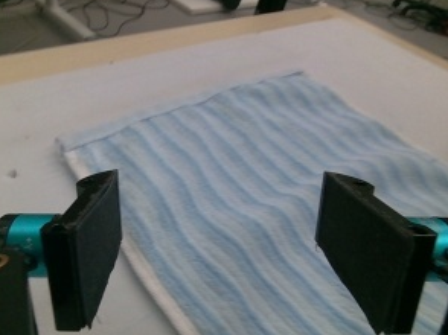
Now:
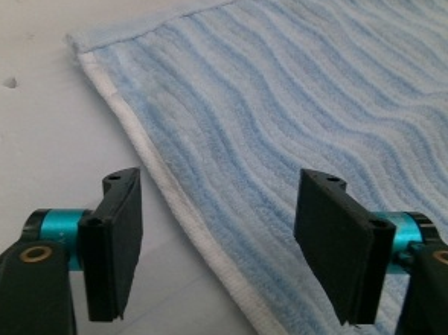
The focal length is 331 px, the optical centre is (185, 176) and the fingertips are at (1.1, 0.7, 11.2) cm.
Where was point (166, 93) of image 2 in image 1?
[128, 181]
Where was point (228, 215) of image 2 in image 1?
[172, 268]
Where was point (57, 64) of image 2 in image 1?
[47, 159]
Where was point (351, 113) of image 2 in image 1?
[263, 190]
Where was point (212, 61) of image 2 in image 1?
[162, 155]
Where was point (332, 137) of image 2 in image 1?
[248, 209]
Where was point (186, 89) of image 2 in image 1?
[143, 177]
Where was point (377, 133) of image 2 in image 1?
[278, 205]
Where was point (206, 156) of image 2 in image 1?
[156, 226]
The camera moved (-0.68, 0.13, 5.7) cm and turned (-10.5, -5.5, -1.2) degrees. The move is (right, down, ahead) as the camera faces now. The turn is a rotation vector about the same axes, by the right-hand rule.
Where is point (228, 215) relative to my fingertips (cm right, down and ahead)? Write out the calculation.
In image 1: (172, 268)
Lens distortion: small
Corrected for the turn = (172, 268) rotated by (10.5, 5.5, 1.2) degrees = (203, 205)
Parallax in x = 203 - 228 = -25 px
Pixels from centre = 203 - 185 = 18 px
Depth = (focal length × move right - pixels from centre × move ahead) / parallax = (331 × (-0.68) - 18 × 5.7) / (-25) = (-225.08 - 102.6) / (-25) = -327.68 / (-25) = 13.1 cm
Right of the camera = (x - centre x) × depth / focal length = (228 - 185) × 13.1 / 331 = 1.7 cm
Down from the camera = (y - centre y) × depth / focal length = (215 - 176) × 13.1 / 331 = 1.5 cm
From the fingertips = (right, down, depth) - fingertips = (1.7, 1.5, 13.1) - (1.1, 0.7, 11.2) = (0.6, 0.8, 1.9) cm
Would closing now pinch that exact spot? maybe
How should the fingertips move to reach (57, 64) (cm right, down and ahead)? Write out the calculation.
In image 1: (47, 159)
Lens distortion: small
Corrected for the turn = (47, 159) rotated by (10.5, 5.5, 1.2) degrees = (81, 96)
Parallax in y = 96 - 64 = 32 px
Pixels from centre = 96 - 176 = -80 px
Depth = (focal length × move down - pixels from centre × move ahead) / parallax = (331 × 0.13 - (-80) × 5.7) / 32 = (43.03 - (-456)) / 32 = 499.03 / 32 = 15.6 cm
Right of the camera = (x - centre x) × depth / focal length = (57 - 185) × 15.6 / 331 = -6.0 cm
Down from the camera = (y - centre y) × depth / focal length = (64 - 176) × 15.6 / 331 = -5.3 cm
From the fingertips = (right, down, depth) - fingertips = (-6.0, -5.3, 15.6) - (1.1, 0.7, 11.2) = (-7.1, -6.0, 4.4) cm
Would closing now pinch that exact spot? no
